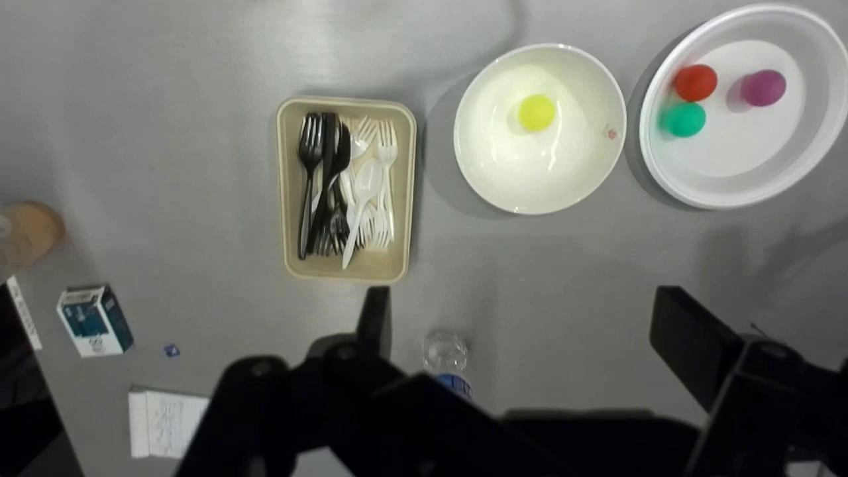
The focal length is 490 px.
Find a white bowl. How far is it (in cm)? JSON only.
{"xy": [531, 171], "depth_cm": 57.7}
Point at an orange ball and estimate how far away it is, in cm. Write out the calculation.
Location: (696, 80)
Opposite edges: (690, 66), (701, 99)
Apparent size = sqrt((701 - 690)**2 + (99 - 66)**2) = 35 px
True size ~ 3.8 cm
Distance from the camera = focal length * true size / apparent size = 490 * 3.8 / 35 = 53.2 cm
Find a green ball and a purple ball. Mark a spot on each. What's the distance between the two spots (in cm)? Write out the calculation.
Green ball: at (684, 118), depth ~ 53.9 cm
Purple ball: at (764, 85), depth ~ 52.7 cm
Difference in the image plane ~ 8.6 cm
Depth difference = 53.9 - 52.7 = 1.2 cm
Total distance = sqrt(difference in the image plane**2 + depth difference**2) = sqrt(8.6**2 + 1.2**2) = 8.7 cm
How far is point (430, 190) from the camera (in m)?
0.608
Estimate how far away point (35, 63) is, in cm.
54.9
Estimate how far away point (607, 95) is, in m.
0.504
